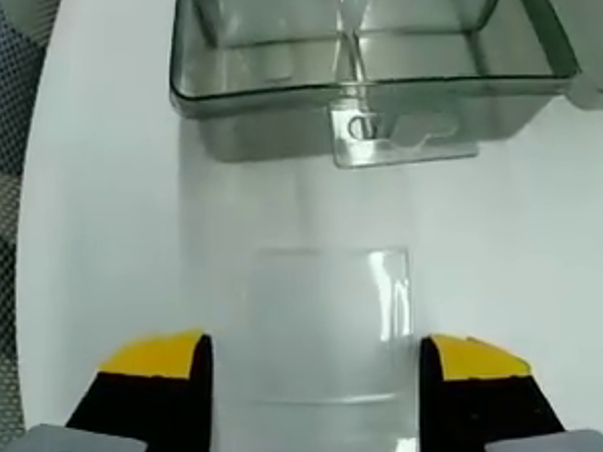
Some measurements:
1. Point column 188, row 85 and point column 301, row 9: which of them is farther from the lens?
Farther: point column 301, row 9
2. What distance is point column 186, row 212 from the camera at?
Looks like 0.140 metres.
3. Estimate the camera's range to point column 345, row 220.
Point column 345, row 220 sits about 0.139 metres away.
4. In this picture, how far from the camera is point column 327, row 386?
It's about 0.127 metres away.
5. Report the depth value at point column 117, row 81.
I'd say 0.152 metres.
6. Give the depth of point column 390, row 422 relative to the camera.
Roughly 0.123 metres from the viewpoint.
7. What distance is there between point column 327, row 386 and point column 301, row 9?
Somewhere around 0.129 metres.
